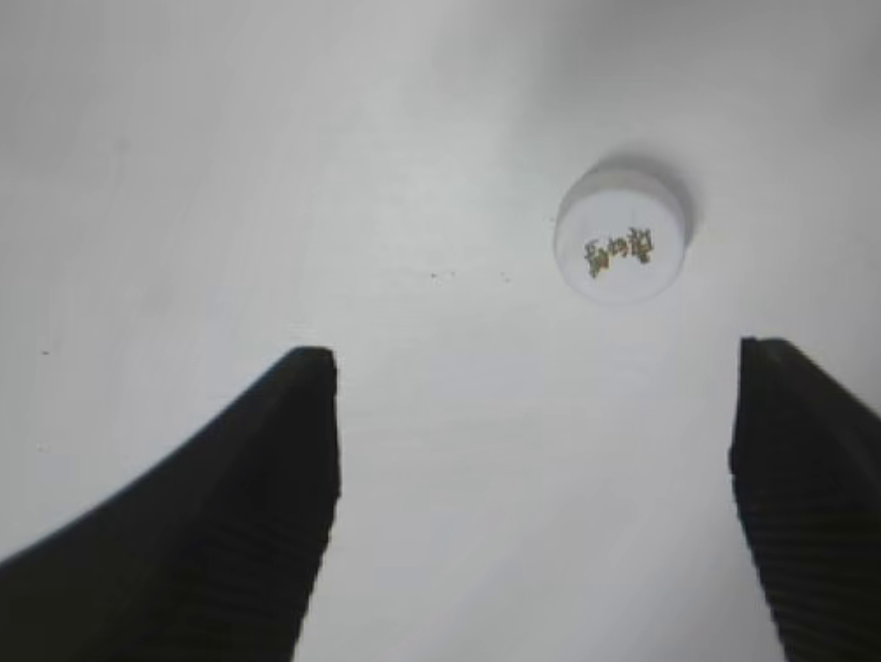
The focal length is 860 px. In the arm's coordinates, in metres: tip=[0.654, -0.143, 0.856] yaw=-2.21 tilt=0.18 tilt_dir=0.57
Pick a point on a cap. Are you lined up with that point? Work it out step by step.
Cap: pixel (620, 243)
Where the gripper would land: (576, 261)
Offset right in the picture ~ 0.008 m
Offset up in the picture ~ 0.004 m
Picture right, in the arm's axes = (cos(yaw), sin(yaw)) = (cos(-2.21), sin(-2.21)) = (-0.597, -0.803)
Picture up, in the arm's axes = (-sin(yaw), cos(yaw)) = (0.803, -0.597)
Move = offset right * picture right + offset up * picture up = 0.008 * (-0.597, -0.803) + 0.004 * (0.803, -0.597) = (-0.002, -0.009) m
New position = tip + move = (0.654, -0.143) + (-0.002, -0.009) = (0.652, -0.152) m
Length of the move = sqrt((-0.002)**2 + (-0.009)**2) = 0.009 m
Lined up (within 0.02 m)? 0.009 < 0.02, so yes
